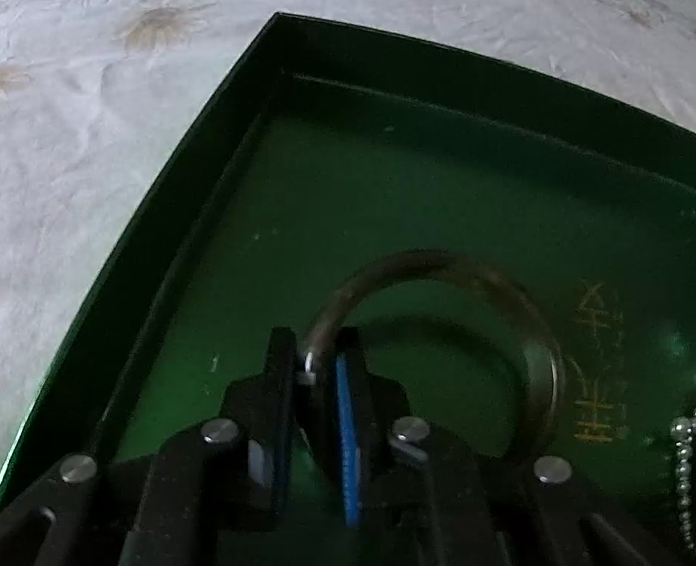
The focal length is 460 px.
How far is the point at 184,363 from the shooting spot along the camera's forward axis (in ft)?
0.42

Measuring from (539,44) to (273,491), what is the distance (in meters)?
0.28

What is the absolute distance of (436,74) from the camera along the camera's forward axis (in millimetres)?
182

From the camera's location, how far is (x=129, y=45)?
0.21 m

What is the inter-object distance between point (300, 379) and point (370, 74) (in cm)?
14.0

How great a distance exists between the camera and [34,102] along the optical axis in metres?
0.18

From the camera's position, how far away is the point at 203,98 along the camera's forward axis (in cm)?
18.6

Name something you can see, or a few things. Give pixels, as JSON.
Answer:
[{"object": "bangle", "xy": [541, 359]}]

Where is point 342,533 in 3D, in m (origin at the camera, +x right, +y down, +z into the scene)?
(0.000, 0.065, 0.108)

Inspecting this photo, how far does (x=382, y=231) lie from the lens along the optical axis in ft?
0.53

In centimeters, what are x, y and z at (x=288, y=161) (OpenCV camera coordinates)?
(-2.3, -4.6, 17.2)

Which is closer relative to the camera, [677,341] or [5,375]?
[5,375]

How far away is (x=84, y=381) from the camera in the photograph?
10.1 centimetres

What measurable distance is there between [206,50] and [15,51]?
5.15 inches

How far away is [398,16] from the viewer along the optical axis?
0.24m

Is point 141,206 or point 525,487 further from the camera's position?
point 141,206

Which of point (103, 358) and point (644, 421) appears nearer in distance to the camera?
point (103, 358)

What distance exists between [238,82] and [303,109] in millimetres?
40
